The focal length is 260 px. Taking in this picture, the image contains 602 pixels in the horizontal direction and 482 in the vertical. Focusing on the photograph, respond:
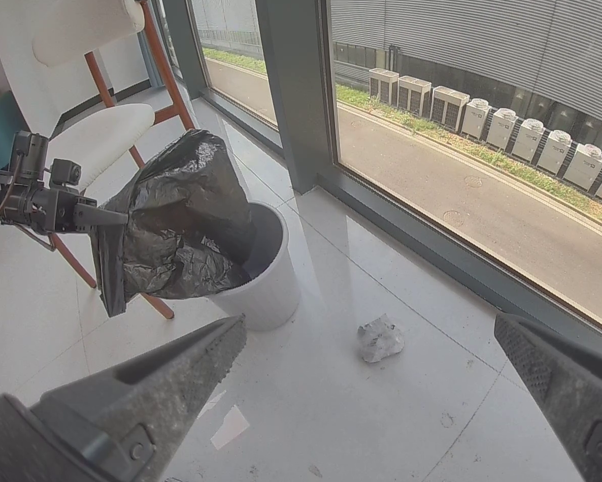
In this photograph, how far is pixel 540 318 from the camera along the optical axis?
1.431 feet

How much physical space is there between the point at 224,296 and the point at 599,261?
744mm

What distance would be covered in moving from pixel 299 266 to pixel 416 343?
36.4cm

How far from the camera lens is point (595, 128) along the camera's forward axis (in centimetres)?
22.8

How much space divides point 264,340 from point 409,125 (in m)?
0.63

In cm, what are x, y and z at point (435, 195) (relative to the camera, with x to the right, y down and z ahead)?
(34.9, -11.2, 62.3)

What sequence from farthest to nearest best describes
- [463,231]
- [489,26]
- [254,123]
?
[254,123], [463,231], [489,26]

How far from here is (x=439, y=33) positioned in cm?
36.1

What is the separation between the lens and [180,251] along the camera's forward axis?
1.308 ft

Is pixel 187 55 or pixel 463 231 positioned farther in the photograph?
pixel 187 55

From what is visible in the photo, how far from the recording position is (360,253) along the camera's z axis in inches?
28.68

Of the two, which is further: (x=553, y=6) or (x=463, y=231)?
(x=463, y=231)

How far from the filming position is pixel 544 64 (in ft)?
0.80

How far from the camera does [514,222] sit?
0.47m

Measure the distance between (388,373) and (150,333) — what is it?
0.61 metres

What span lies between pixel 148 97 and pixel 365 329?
8.521ft

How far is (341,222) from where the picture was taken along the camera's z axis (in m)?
0.81

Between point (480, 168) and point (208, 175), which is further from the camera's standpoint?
point (480, 168)

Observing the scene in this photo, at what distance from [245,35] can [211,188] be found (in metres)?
1.02

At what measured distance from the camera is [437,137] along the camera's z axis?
51.5 centimetres

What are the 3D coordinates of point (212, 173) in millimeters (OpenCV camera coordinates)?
(-130, -92, 376)

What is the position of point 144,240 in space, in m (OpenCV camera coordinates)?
(-0.223, 0.006, 0.365)

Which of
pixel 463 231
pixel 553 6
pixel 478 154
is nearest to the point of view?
pixel 553 6
